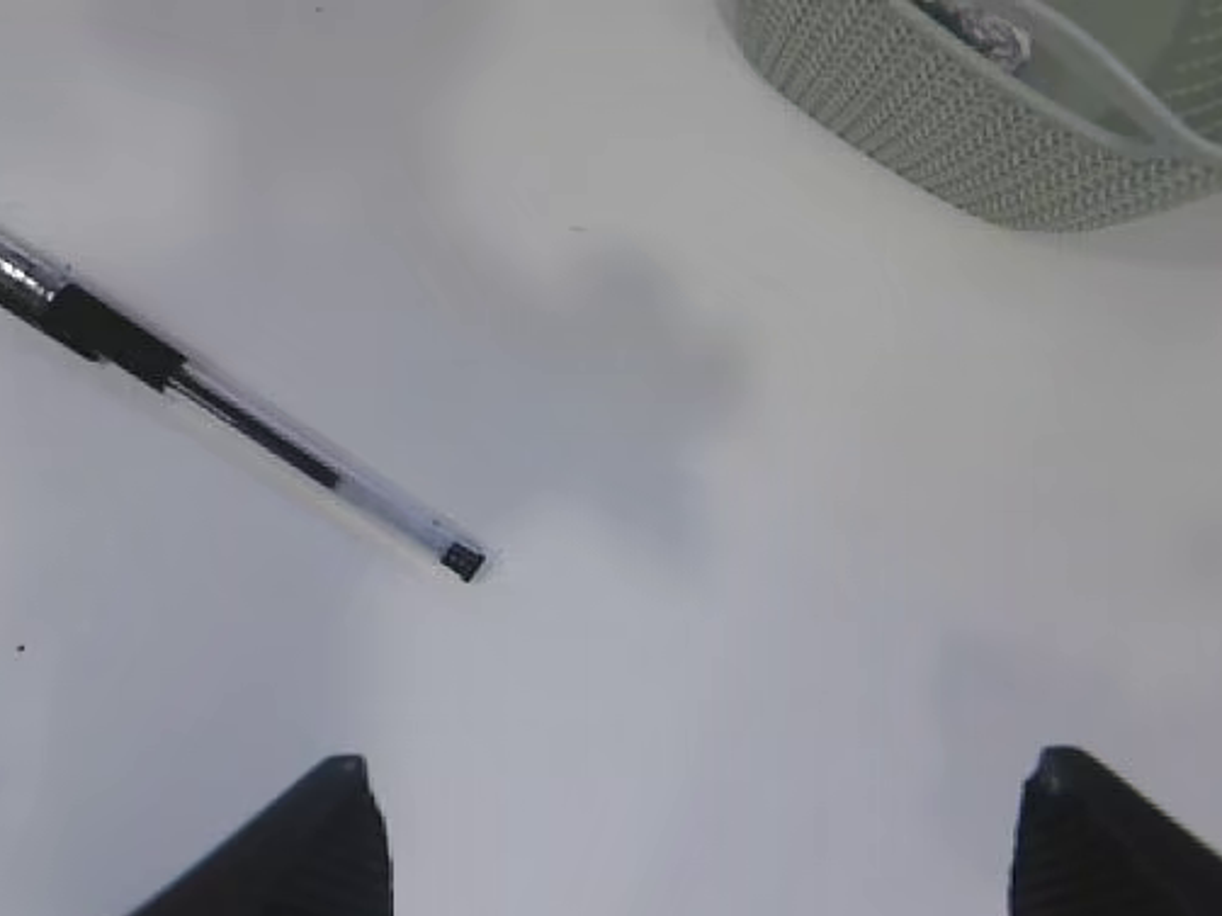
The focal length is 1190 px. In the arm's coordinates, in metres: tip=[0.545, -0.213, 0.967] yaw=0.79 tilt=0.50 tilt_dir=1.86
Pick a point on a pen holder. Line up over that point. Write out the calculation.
Pen holder: pixel (1145, 108)
Spot straight below the gripper: (499, 643)
Gap right in the image ≈ 0.124 m
Gap up in the image ≈ 0.113 m
Image right, in the arm's axes = (cos(yaw), sin(yaw)) = (cos(0.79), sin(0.79)) = (0.704, 0.710)
Image up, in the arm's axes = (-sin(yaw), cos(yaw)) = (-0.710, 0.704)
Move = gap right · image right + gap up · image up = 0.124 · (0.704, 0.710) + 0.113 · (-0.710, 0.704) = (0.007, 0.168) m
Goal = tip + move = (0.545, -0.213) + (0.007, 0.168) = (0.552, -0.045) m
Length of the move = √(0.007² + 0.168²) = 0.168 m
Lined up already (within 0.02 m)? 0.168 ≥ 0.02, so no
